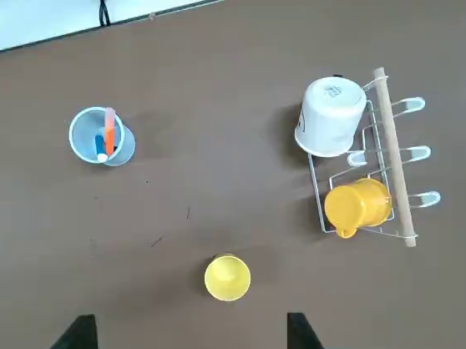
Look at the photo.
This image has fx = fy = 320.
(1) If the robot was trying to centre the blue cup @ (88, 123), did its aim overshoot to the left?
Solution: No.
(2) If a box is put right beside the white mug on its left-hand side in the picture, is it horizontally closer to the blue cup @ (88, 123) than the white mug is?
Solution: Yes.
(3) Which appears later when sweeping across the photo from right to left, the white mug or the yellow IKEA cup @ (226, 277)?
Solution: The yellow IKEA cup.
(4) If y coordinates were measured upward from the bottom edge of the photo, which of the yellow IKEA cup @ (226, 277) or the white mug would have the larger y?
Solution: The white mug.
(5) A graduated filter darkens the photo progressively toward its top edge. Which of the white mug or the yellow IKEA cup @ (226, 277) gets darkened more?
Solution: The white mug.
